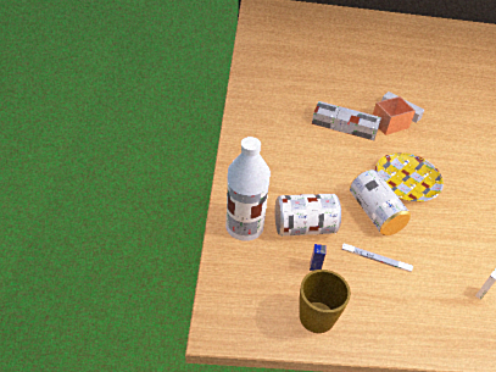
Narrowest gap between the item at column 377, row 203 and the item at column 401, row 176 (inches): 0.6 inches
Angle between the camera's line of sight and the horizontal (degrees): 45 deg
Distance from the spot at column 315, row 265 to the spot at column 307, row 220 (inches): 3.2 inches
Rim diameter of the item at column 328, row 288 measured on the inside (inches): 2.7 inches
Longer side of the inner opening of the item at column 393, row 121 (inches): 2.5 inches
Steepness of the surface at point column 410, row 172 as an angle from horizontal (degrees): 0 deg
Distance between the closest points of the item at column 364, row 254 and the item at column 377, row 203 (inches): 1.7 inches
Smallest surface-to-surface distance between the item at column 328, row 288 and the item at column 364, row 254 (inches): 4.8 inches
